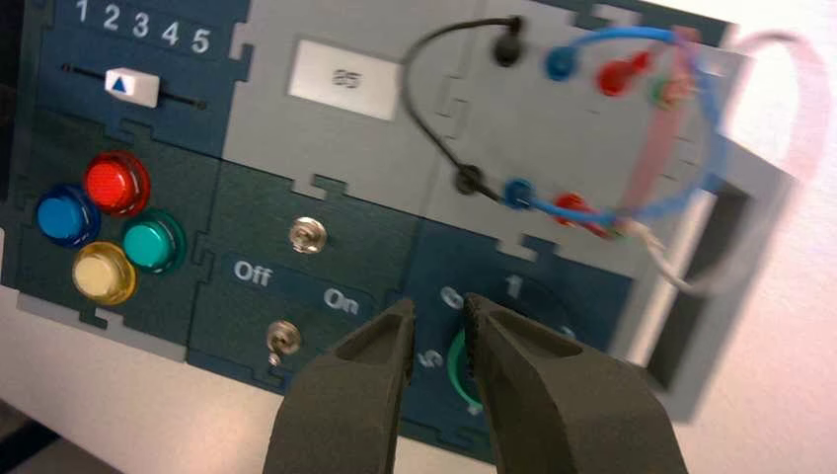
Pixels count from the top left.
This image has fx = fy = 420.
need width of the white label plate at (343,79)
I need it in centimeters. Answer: 2.4 centimeters.
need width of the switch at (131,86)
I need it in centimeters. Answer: 1.4 centimeters.
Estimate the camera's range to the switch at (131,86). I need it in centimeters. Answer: 18.3 centimeters.
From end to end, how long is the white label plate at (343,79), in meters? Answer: 0.049 meters.
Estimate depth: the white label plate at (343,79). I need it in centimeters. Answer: 18.7 centimeters.
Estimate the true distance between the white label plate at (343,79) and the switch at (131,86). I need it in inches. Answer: 3.7 inches.
